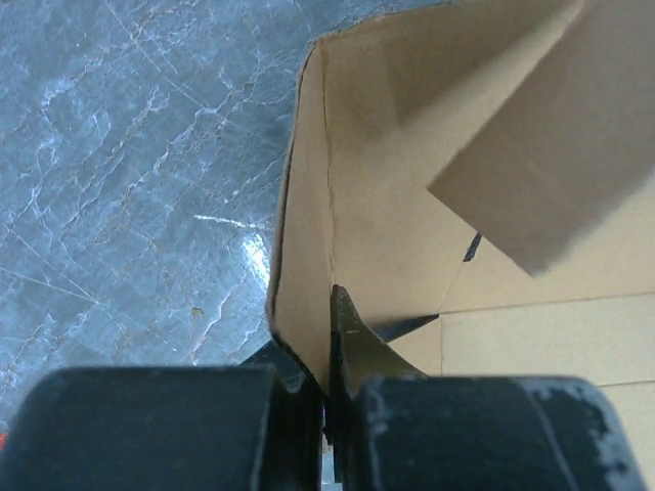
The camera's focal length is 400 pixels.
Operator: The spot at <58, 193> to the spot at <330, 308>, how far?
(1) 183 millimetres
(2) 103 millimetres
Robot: (1)
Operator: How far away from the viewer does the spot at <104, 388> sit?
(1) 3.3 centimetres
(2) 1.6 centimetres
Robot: (1)
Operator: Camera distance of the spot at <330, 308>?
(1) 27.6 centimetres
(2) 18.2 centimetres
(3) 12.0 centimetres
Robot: (3)
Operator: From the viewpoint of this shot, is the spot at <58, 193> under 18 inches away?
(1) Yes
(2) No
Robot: (1)
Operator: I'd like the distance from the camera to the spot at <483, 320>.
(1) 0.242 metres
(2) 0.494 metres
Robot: (1)
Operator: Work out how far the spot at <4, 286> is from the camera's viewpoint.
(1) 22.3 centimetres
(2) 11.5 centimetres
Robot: (1)
